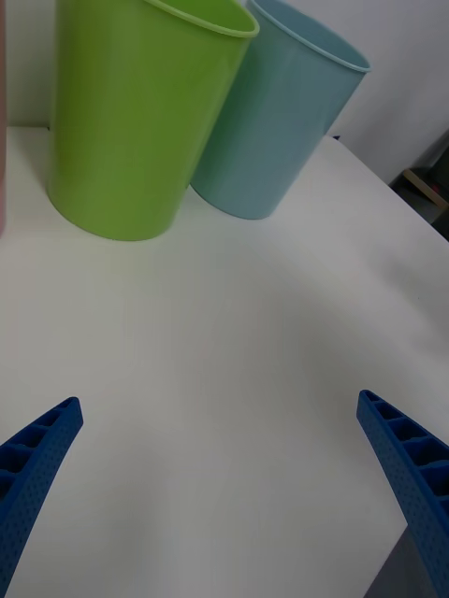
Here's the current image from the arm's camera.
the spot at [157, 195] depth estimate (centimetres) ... 37.9
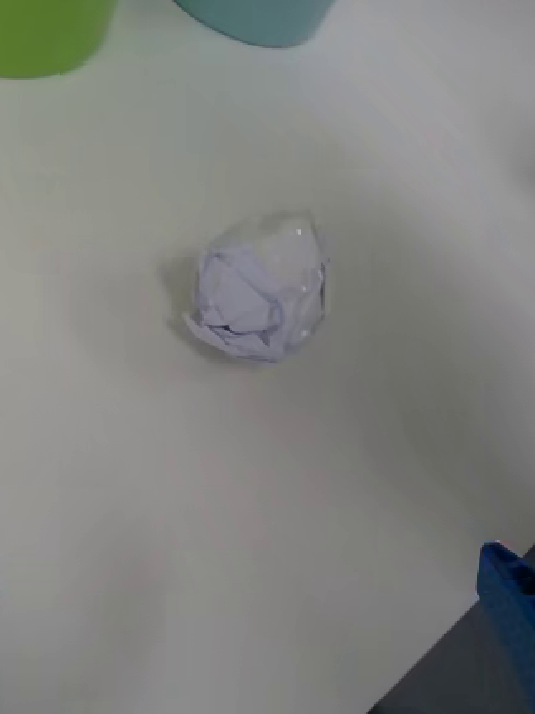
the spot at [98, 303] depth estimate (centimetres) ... 33.4
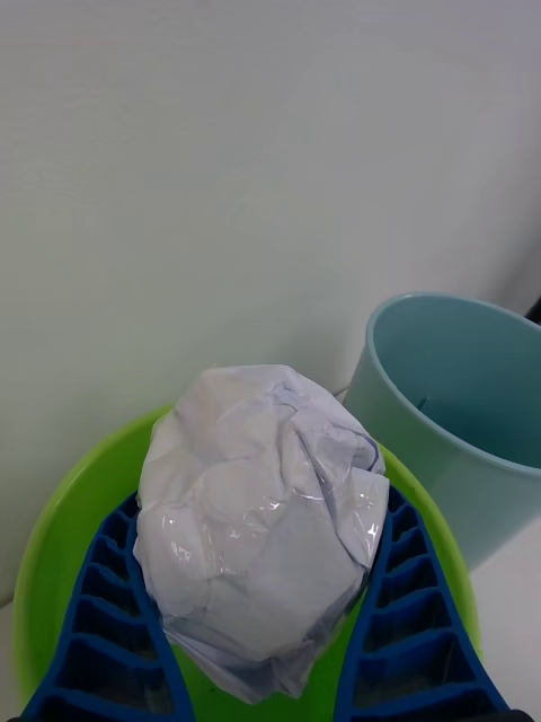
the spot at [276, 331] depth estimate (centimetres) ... 41.3
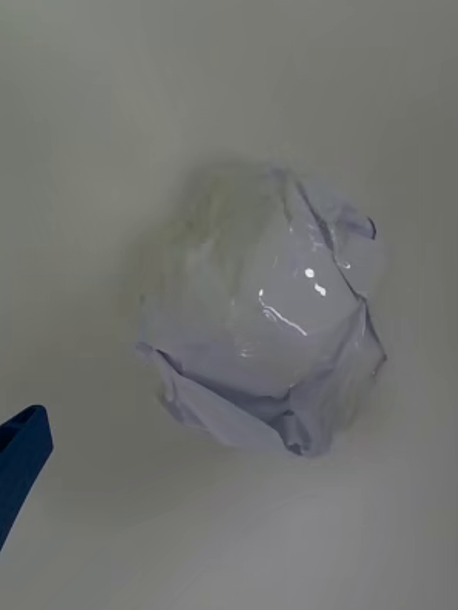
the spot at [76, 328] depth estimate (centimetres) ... 20.5
